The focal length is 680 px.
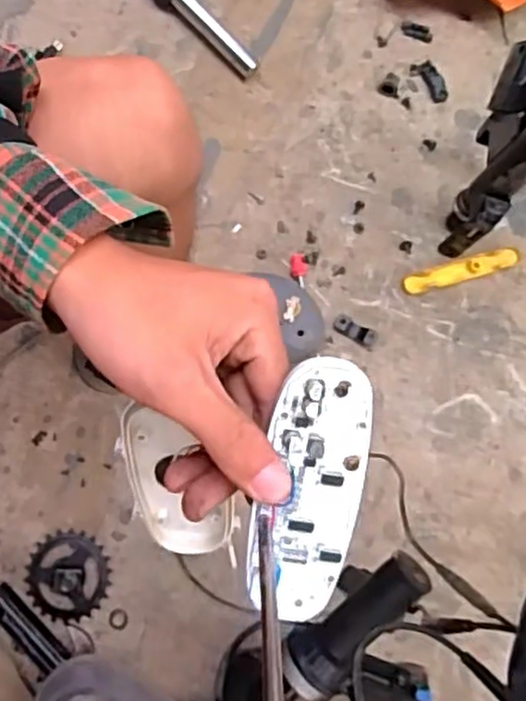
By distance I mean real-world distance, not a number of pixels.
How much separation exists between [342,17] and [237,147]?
242 mm

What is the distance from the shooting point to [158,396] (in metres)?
0.263

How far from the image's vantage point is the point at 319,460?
288mm

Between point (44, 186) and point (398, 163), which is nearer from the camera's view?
point (44, 186)

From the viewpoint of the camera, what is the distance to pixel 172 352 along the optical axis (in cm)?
26.0

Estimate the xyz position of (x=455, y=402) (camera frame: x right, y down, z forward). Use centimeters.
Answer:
(21.1, 4.8, 85.2)

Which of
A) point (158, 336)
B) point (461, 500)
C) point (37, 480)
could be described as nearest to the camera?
point (158, 336)

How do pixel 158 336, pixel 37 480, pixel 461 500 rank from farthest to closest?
pixel 461 500, pixel 37 480, pixel 158 336

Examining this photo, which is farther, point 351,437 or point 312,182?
point 312,182

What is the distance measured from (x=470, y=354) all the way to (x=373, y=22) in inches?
17.55

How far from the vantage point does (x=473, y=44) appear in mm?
916

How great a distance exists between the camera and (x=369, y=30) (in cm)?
88.6

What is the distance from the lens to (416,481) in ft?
2.710

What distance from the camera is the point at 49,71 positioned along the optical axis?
0.343m

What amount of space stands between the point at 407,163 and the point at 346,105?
10.6 cm

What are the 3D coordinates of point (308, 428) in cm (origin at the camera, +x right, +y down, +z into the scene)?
(1.5, 2.7, 28.3)

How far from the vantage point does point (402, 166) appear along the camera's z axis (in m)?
0.878

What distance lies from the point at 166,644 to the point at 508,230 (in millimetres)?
615

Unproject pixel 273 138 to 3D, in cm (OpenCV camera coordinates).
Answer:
(1.1, -27.1, 84.1)

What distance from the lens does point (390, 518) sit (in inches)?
32.08

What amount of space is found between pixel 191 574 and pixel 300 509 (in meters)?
0.510

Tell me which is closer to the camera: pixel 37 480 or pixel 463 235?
pixel 37 480

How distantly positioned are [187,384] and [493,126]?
733 mm
